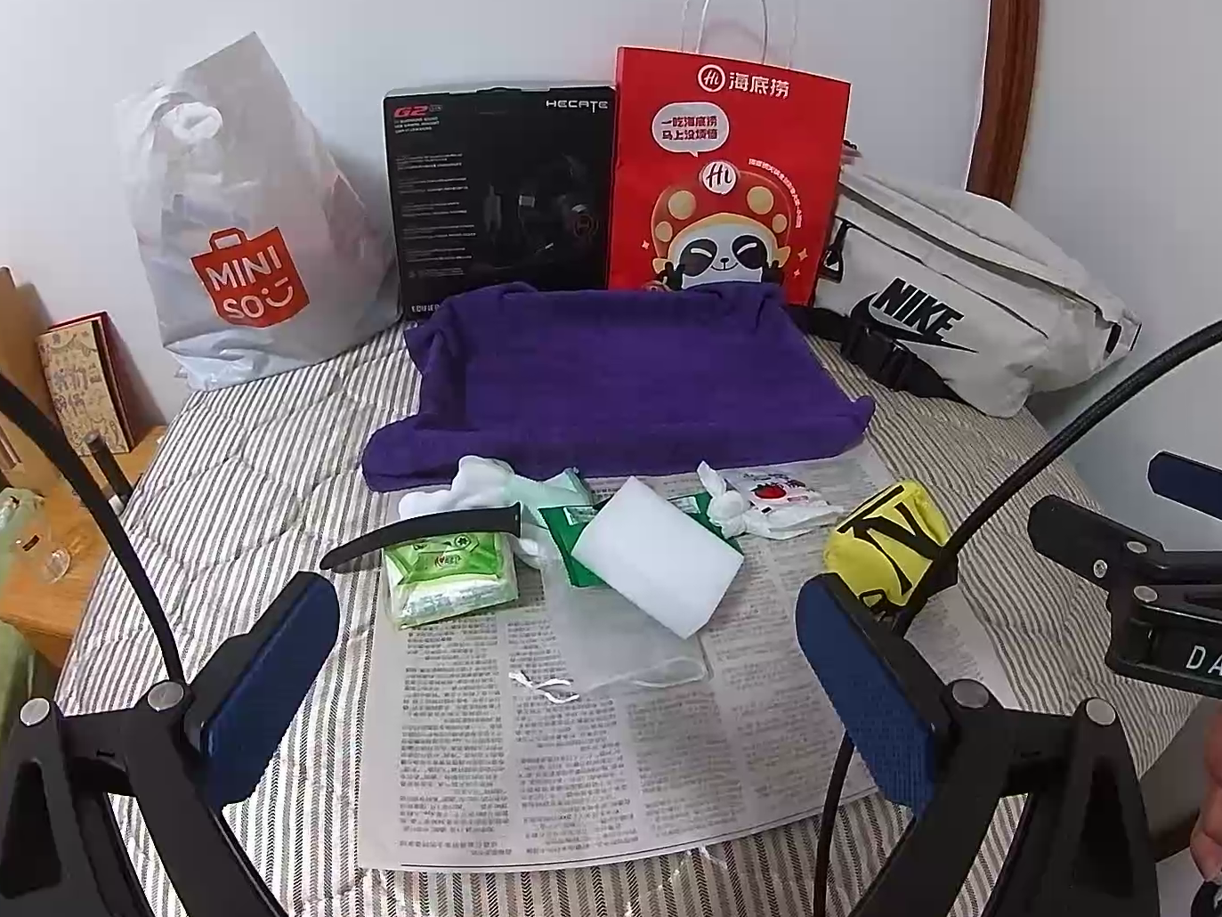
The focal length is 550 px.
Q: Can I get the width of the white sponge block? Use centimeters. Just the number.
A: 5.5
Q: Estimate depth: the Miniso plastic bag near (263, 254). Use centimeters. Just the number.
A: 37.8
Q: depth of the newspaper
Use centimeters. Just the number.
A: 22.3
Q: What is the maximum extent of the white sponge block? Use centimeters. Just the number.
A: 8.0
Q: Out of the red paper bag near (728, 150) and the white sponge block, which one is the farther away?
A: red paper bag
